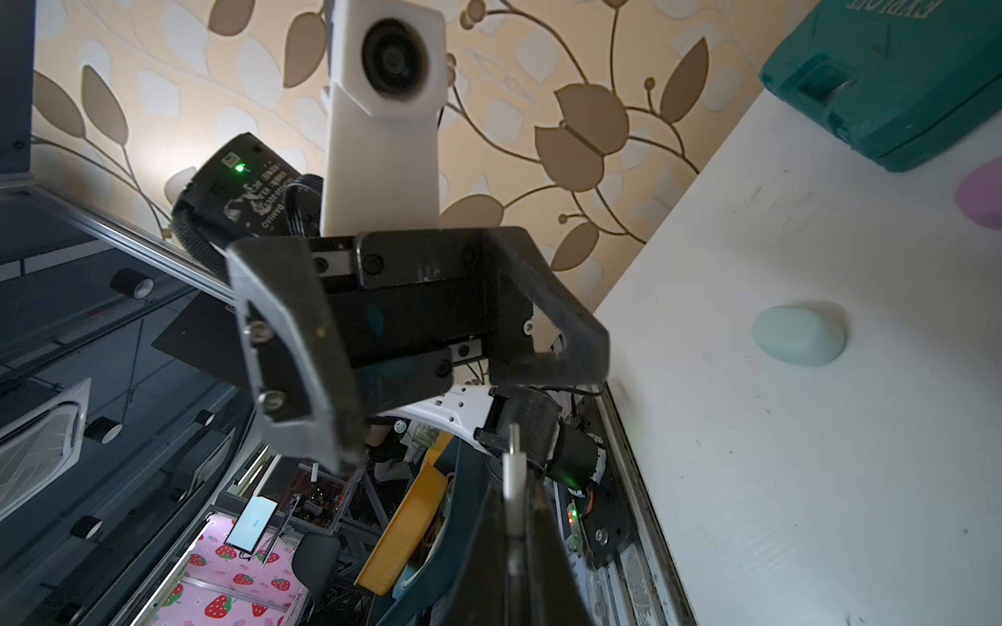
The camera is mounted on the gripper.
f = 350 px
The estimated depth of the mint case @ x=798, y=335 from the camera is 10.8 in.
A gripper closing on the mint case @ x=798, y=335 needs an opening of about 1.7 in.
